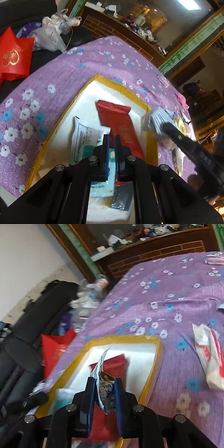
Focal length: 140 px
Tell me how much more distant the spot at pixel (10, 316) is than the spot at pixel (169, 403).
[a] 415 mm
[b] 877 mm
b
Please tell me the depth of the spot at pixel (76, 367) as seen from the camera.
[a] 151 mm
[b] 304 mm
b
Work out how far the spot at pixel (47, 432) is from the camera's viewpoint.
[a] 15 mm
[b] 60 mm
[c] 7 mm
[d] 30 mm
b
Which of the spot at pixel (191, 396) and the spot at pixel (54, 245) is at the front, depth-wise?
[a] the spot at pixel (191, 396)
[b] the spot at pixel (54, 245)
a
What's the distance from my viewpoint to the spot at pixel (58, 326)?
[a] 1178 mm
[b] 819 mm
a
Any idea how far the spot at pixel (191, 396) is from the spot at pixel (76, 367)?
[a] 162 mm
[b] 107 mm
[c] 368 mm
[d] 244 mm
d
